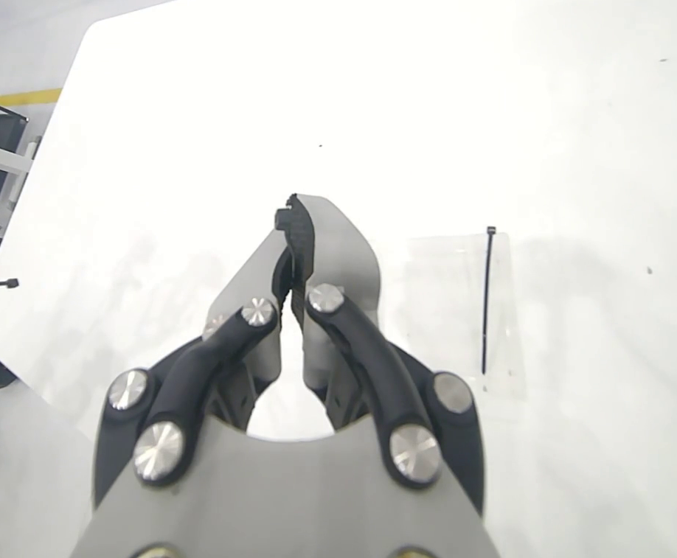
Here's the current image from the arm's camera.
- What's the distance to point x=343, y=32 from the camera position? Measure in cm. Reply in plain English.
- In camera coordinates, point x=343, y=32 has a depth of 29.2 centimetres.
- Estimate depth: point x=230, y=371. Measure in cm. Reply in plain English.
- The camera sees point x=230, y=371 at a depth of 8.1 centimetres.
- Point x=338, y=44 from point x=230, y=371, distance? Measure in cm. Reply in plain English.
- The straight-line distance between point x=338, y=44 and point x=230, y=371 is 33.6 centimetres.
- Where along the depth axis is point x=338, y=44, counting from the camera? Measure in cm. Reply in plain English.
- The distance between the lens and point x=338, y=44 is 29.3 centimetres.
